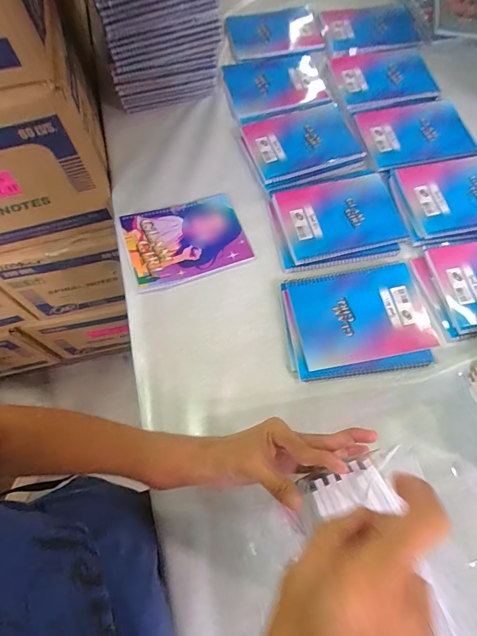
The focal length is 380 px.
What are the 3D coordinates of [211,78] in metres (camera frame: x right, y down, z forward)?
(-0.057, -0.505, 0.807)

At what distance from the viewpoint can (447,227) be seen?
65.0 cm

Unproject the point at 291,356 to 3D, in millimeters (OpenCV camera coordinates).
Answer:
(80, 57, 574)

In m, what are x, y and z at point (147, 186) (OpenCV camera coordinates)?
(-0.179, -0.260, 0.757)

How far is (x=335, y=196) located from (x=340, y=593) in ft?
2.100

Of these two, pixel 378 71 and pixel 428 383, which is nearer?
pixel 428 383

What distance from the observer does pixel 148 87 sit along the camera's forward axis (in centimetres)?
77.0

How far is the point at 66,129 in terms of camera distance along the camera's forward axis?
1.955 feet

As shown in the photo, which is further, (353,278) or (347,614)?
(353,278)

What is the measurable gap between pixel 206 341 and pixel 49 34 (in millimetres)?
478

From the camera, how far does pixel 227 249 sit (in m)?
0.655

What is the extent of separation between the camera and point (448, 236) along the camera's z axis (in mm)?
644

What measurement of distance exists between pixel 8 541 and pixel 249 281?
47.8cm

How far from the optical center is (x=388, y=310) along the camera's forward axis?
0.593m

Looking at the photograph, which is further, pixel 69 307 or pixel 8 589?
pixel 69 307

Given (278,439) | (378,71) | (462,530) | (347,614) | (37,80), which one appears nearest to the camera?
(347,614)

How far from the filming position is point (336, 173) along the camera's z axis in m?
0.718

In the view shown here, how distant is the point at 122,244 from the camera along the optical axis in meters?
0.649

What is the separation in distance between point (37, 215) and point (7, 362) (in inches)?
28.16

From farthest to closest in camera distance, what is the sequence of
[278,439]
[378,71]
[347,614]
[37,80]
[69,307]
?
1. [69,307]
2. [378,71]
3. [37,80]
4. [278,439]
5. [347,614]

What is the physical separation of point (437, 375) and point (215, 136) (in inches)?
23.73

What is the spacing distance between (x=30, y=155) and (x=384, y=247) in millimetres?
594

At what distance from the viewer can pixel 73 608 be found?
0.816ft
